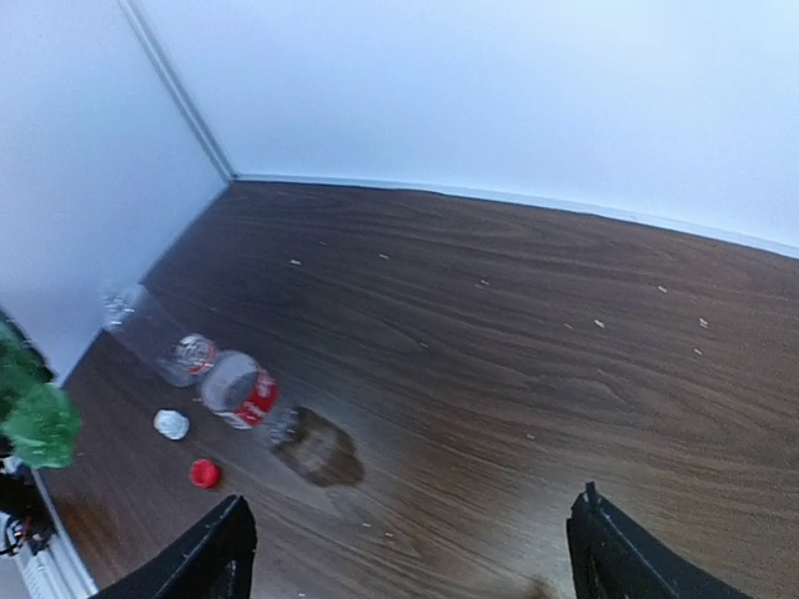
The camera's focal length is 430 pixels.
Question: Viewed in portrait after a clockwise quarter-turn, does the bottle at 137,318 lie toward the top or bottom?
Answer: top

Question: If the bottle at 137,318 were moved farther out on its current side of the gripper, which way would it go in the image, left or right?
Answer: left

